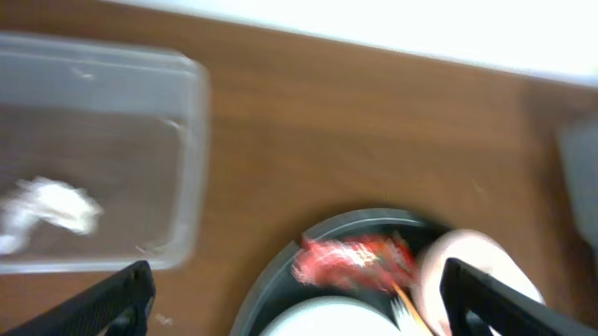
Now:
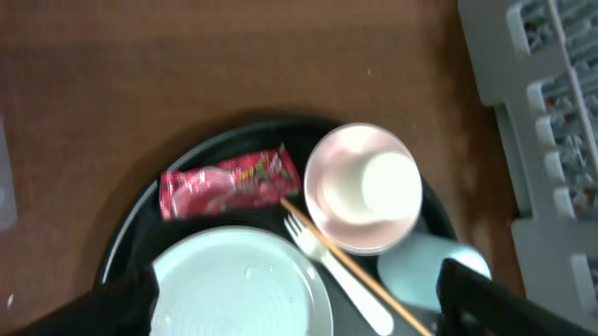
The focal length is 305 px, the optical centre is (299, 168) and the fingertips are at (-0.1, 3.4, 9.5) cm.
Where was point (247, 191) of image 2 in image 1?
[369, 272]
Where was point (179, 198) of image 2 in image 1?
[316, 266]
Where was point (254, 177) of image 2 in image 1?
[376, 261]
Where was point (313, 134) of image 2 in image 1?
[427, 235]
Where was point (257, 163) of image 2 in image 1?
[380, 250]
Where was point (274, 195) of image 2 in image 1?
[393, 282]
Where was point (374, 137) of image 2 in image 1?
[485, 251]
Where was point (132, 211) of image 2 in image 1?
[279, 269]
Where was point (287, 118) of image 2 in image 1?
[403, 212]
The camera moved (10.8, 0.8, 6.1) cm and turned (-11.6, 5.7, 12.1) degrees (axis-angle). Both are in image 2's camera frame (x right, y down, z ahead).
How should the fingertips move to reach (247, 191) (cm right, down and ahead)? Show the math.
In image 1: (369, 272)
Lens distortion: small
Without the rotation = (369, 272) rotated by (11.6, -5.7, -12.1) degrees = (348, 193)
Shift in x = 348 - 247 = 101 px
Pixels from centre = 348 - 299 = 49 px
Depth = (focal length · move right - pixels from centre · move ahead) / shift = (305 · 10.8 - 49 · 6.1) / 101 = (3294 - 298.9) / 101 = 2995.1 / 101 = 29.7 cm
Right of the camera = (x - centre x) · depth / focal length = (247 - 299) · 29.7 / 305 = -5.1 cm
Down from the camera = (y - centre y) · depth / focal length = (191 - 168) · 29.7 / 305 = 2.2 cm
Offset = (right, down, depth) - fingertips = (-5.1, 2.2, 29.7) - (-0.1, 3.4, 9.5) = (-5.0, -1.2, 20.2) cm
Between the fingers? no
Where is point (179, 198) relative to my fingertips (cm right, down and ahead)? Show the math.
In image 1: (316, 266)
Lens distortion: small
Without the rotation = (316, 266) rotated by (11.6, -5.7, -12.1) degrees = (299, 199)
Shift in x = 299 - 179 = 120 px
Pixels from centre = 299 - 299 = 0 px
Depth = (focal length · move right - pixels from centre · move ahead) / shift = (305 · 10.8 - 0 · 6.1) / 120 = (3294 - 0) / 120 = 3294 / 120 = 27.4 cm
Right of the camera = (x - centre x) · depth / focal length = (179 - 299) · 27.4 / 305 = -10.8 cm
Down from the camera = (y - centre y) · depth / focal length = (198 - 168) · 27.4 / 305 = 2.7 cm
Offset = (right, down, depth) - fingertips = (-10.8, 2.7, 27.4) - (-0.1, 3.4, 9.5) = (-10.7, -0.7, 17.9) cm
Between the fingers? no
